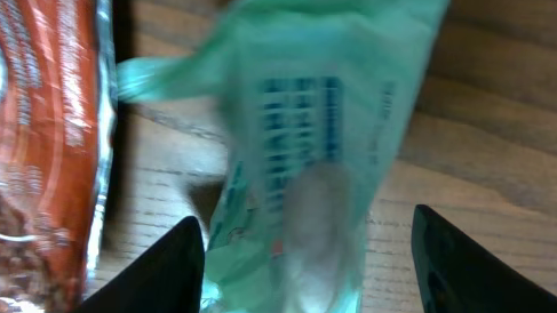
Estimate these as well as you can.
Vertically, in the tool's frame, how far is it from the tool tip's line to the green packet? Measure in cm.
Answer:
4.8 centimeters up relative to the gripper axis.
